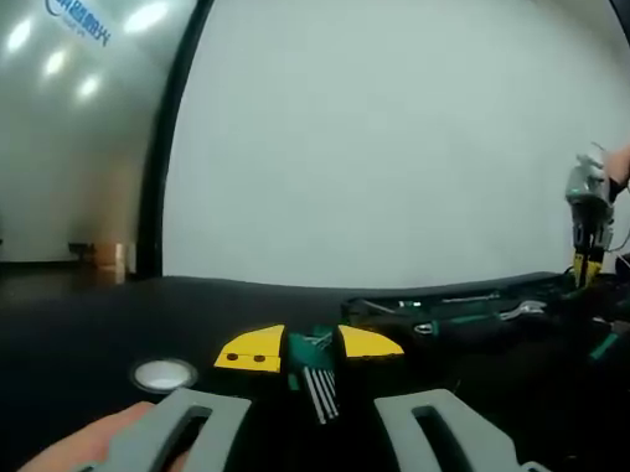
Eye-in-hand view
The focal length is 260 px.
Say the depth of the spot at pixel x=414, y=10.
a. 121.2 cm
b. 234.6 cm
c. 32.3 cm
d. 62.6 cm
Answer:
d
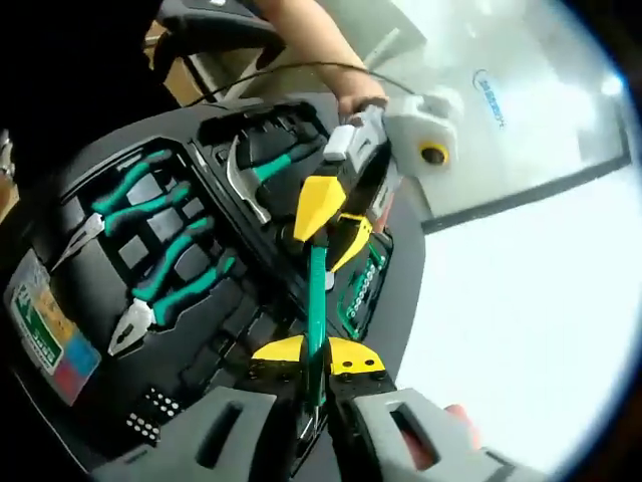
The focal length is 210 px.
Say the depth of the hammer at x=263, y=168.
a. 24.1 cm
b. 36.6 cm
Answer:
a
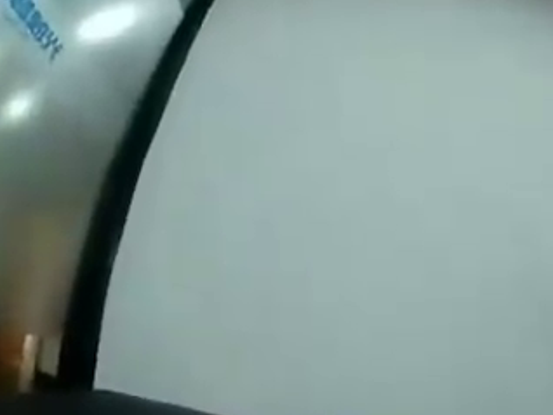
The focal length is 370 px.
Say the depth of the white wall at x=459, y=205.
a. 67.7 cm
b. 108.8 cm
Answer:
a
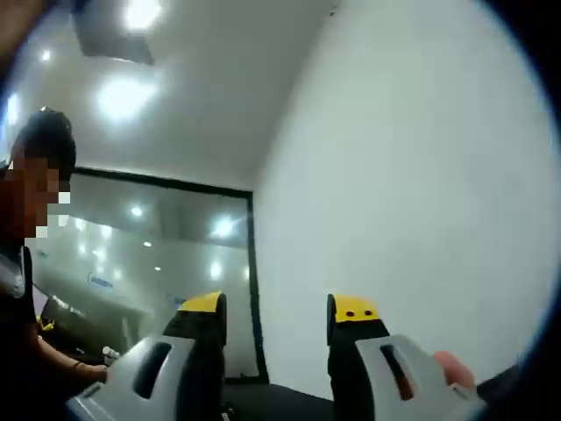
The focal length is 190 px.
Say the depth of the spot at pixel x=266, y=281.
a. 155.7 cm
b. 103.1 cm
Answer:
b
